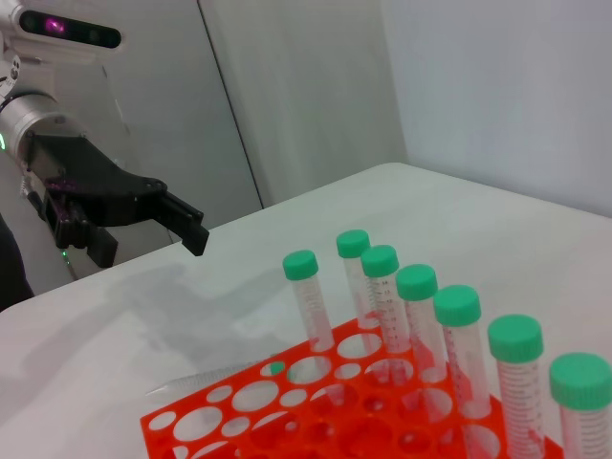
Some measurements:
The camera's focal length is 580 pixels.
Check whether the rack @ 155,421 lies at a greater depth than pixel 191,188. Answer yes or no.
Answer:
no
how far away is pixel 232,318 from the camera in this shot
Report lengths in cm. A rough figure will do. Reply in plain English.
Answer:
The distance from the camera to pixel 232,318 is 57 centimetres.
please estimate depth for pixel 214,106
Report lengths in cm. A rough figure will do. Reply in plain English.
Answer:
The camera is separated from pixel 214,106 by 209 centimetres.
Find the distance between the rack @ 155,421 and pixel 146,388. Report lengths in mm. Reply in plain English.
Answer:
The vector from the rack @ 155,421 to pixel 146,388 has a length of 120 millimetres.
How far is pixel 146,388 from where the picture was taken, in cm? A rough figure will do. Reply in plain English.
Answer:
Pixel 146,388 lies at roughly 50 centimetres from the camera.
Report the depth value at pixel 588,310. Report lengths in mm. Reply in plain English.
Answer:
The distance from the camera to pixel 588,310 is 452 millimetres.
